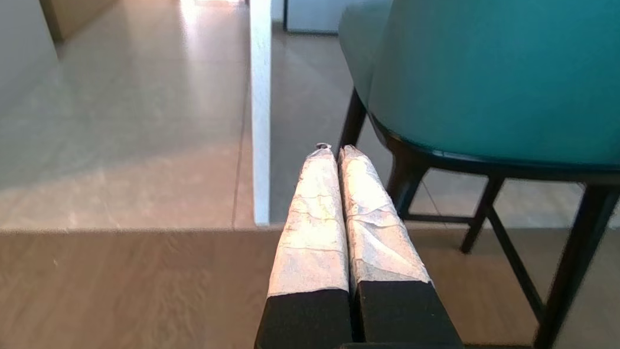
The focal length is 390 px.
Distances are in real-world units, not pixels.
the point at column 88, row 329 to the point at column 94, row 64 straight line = 145.9 cm
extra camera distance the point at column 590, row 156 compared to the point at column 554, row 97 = 5.3 cm
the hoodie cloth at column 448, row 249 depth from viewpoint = not in frame
